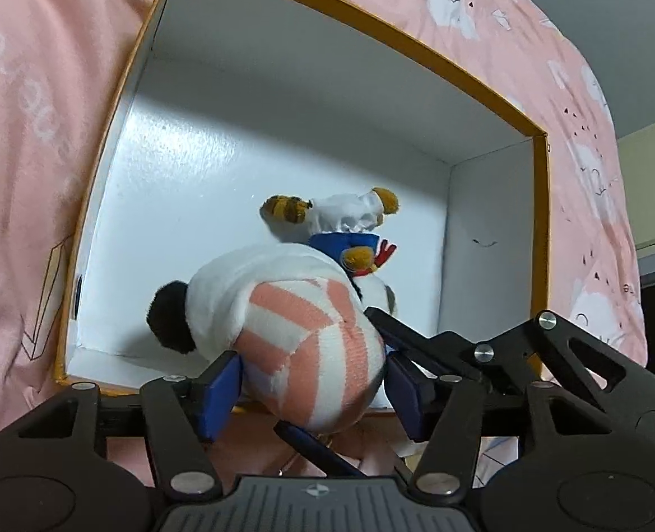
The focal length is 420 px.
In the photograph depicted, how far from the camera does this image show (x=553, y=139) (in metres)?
0.710

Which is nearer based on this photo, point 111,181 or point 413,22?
point 111,181

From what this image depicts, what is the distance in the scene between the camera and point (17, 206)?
156 millimetres

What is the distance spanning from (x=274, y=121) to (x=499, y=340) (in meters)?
0.236

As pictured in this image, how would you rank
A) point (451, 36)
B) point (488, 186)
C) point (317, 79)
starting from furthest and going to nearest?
point (451, 36) > point (488, 186) > point (317, 79)

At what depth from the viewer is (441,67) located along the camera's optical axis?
9.91 inches

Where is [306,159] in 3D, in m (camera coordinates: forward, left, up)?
(0.317, 0.016, 0.083)

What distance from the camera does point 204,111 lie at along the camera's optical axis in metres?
0.276

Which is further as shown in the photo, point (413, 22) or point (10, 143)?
point (413, 22)

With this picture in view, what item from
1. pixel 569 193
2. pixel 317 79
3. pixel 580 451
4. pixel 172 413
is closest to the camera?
pixel 580 451

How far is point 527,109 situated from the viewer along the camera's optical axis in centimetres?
67.7

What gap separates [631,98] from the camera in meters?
1.804

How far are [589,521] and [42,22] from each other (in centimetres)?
28.1

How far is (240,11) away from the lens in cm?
21.6

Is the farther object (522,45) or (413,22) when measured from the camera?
(522,45)

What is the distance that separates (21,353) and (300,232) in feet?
0.672

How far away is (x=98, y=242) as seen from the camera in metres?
0.228

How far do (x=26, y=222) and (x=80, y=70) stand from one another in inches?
3.49

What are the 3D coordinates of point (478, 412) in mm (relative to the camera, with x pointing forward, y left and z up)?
(84, -33, -32)

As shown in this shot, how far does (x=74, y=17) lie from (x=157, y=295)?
178 millimetres

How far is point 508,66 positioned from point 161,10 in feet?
2.365

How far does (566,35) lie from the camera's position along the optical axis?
166.7cm

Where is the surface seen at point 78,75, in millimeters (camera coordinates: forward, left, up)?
(180, 135, 103)
